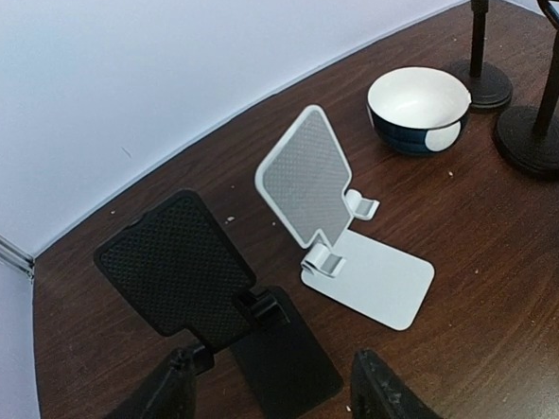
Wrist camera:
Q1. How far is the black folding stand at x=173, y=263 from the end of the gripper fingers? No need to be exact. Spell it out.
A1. eighty-seven millimetres

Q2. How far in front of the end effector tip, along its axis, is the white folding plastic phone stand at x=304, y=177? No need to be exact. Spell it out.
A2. one hundred nine millimetres

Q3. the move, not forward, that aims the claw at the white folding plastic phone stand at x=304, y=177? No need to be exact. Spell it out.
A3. right eighteen millimetres, up twenty-four millimetres

